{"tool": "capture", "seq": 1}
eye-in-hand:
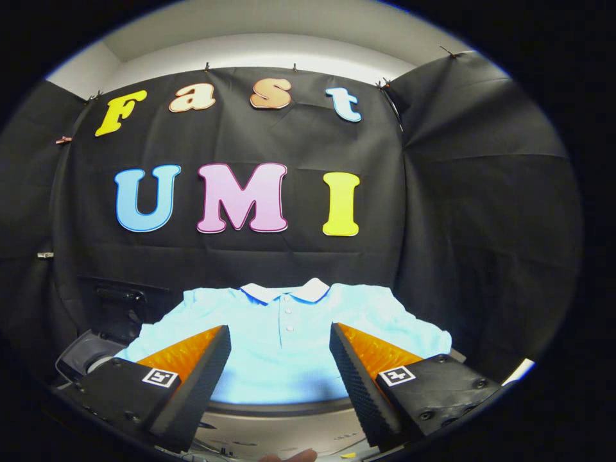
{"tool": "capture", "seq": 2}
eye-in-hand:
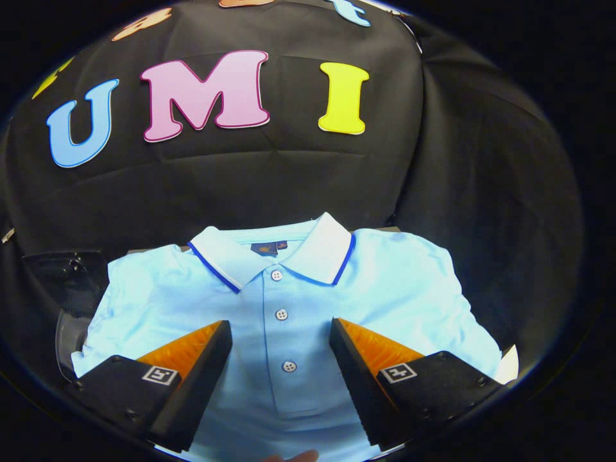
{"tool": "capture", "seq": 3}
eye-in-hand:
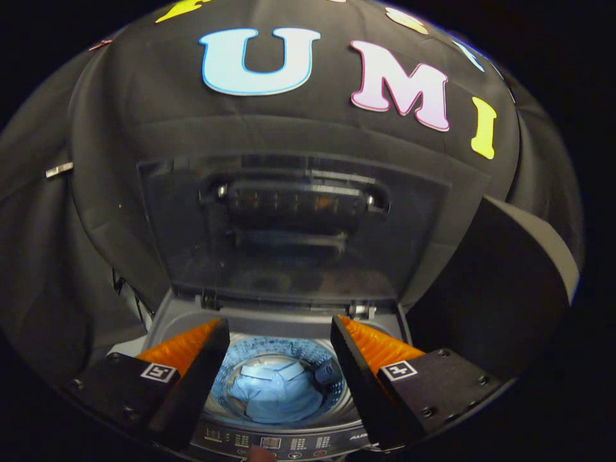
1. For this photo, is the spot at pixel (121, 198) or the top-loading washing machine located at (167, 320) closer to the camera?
top-loading washing machine located at (167, 320)
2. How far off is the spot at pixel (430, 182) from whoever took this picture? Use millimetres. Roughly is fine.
218
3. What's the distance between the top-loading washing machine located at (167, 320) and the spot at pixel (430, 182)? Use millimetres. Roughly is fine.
402
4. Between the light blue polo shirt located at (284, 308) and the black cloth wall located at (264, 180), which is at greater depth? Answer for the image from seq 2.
black cloth wall
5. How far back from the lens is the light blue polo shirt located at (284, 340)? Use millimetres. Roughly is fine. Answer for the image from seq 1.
220
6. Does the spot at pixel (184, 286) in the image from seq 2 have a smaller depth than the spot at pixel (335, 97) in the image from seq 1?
Yes.
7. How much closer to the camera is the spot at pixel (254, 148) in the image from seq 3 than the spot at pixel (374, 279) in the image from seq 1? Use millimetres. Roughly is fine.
434
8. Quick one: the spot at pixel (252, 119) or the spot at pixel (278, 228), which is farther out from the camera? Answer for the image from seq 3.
spot at pixel (252, 119)
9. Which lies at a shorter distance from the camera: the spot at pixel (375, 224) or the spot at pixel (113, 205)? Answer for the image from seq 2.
spot at pixel (113, 205)
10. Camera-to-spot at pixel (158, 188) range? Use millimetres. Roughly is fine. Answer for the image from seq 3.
189
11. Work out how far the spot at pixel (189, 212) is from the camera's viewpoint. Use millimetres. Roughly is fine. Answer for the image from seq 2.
583
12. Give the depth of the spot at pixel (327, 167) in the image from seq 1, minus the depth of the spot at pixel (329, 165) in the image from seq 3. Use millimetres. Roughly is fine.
658
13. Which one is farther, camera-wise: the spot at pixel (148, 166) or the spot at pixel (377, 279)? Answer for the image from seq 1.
spot at pixel (377, 279)
